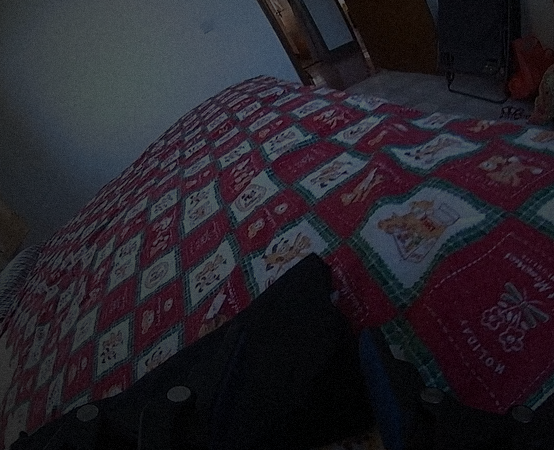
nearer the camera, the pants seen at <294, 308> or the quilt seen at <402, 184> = pants
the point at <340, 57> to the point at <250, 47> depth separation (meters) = 1.64
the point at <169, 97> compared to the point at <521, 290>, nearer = point at <521, 290>
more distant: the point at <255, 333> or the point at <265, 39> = point at <265, 39>
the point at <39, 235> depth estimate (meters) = 1.96
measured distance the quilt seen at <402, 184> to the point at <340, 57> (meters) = 4.30
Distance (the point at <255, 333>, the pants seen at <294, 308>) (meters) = 0.03
